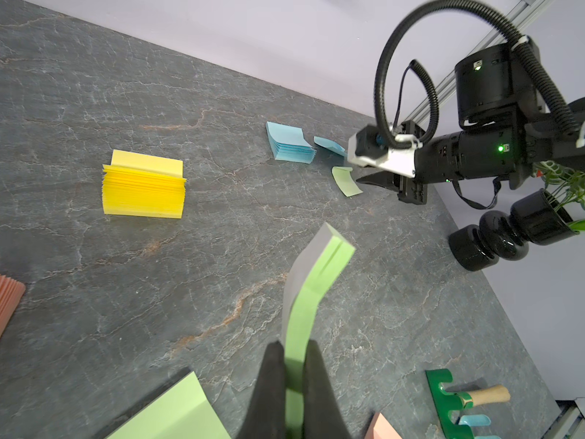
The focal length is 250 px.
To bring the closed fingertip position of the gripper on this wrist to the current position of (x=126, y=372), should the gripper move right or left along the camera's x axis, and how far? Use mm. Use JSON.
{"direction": "left", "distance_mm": 139}

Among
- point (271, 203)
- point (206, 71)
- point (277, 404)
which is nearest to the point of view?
point (277, 404)

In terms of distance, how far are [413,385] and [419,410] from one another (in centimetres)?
2.6

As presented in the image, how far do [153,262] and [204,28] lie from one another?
0.414 meters

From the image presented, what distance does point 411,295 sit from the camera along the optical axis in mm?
427

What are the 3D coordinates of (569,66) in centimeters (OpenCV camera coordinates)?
(56.9, -29.7, 52.3)

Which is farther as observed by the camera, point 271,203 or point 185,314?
point 271,203

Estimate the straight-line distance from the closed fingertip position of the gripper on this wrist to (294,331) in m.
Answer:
0.024

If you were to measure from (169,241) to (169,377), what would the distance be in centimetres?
12.6

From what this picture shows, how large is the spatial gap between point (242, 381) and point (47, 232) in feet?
0.749

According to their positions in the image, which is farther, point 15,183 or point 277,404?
point 15,183

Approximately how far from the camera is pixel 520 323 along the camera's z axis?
564mm

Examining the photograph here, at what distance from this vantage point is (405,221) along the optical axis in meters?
0.528

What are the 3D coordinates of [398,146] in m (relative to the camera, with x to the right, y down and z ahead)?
(0.118, -0.077, 0.280)

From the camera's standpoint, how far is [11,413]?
0.551 feet

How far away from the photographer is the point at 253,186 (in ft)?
1.215

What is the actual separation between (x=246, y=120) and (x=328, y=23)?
0.259m

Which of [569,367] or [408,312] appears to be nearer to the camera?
[408,312]

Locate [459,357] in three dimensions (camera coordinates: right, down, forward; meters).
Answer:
(0.269, 0.210, 0.413)

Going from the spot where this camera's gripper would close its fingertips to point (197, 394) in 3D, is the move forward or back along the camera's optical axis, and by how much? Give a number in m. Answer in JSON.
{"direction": "forward", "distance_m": 0.119}

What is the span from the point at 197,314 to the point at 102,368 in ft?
0.271

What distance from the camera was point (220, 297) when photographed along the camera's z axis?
0.895ft

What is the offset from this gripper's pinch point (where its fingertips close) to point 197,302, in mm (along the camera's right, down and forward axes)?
(-98, 33, 163)

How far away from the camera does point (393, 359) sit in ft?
1.139

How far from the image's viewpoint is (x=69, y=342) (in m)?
0.198

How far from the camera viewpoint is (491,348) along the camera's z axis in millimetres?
466

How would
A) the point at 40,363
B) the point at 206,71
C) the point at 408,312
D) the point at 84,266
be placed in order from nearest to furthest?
the point at 40,363 < the point at 84,266 < the point at 408,312 < the point at 206,71
